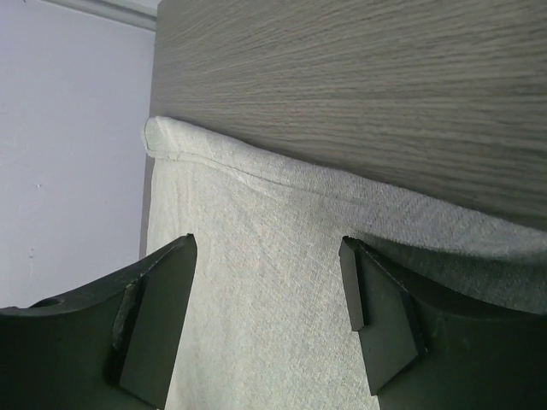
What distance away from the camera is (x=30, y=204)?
1.841 feet

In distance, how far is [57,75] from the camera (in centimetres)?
52.8

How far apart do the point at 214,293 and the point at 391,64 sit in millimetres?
229

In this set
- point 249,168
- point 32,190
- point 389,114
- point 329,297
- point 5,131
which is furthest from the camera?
point 32,190

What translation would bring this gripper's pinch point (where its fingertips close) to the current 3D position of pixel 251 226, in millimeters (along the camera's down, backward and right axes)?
(-3, -84, -13)

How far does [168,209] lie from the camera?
42.9 cm

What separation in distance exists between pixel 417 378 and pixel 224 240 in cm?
21.3

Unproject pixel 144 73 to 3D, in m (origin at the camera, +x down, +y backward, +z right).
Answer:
(-0.232, -0.586, -0.229)

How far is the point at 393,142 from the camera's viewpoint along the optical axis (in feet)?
0.436

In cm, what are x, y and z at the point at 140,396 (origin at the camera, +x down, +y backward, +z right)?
(5.3, -9.2, -3.7)

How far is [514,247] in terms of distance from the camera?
3.66 inches

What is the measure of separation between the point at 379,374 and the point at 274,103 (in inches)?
6.41

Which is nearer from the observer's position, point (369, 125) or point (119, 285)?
point (119, 285)

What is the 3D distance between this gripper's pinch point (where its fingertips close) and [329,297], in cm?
4.3

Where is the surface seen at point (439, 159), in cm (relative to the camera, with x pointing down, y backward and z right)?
(-1.6, -11.6, 5.8)

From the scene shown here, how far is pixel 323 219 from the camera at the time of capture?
0.165m

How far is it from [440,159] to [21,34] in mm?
623

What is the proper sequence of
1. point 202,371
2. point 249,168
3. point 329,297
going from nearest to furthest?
point 329,297
point 249,168
point 202,371

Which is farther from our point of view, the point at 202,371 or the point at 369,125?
the point at 202,371

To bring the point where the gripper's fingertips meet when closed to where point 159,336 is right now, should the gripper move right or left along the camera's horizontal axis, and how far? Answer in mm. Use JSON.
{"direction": "left", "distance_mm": 33}

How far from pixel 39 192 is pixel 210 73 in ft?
1.434

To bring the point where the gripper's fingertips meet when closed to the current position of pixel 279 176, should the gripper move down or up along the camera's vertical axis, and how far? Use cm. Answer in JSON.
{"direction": "up", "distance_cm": 3.4}

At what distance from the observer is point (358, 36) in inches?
5.89

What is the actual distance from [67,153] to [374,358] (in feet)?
2.016

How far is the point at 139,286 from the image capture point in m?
0.090

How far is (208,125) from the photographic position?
31.2cm

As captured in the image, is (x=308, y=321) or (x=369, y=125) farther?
(x=308, y=321)
